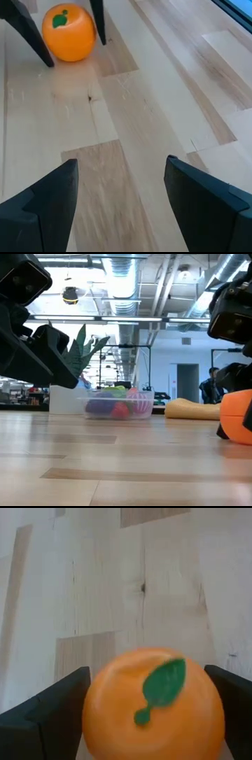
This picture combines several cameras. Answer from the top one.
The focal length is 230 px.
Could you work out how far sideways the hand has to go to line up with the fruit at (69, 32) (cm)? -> Left: 3.8 cm.
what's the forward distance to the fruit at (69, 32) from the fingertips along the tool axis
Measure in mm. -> 128 mm.
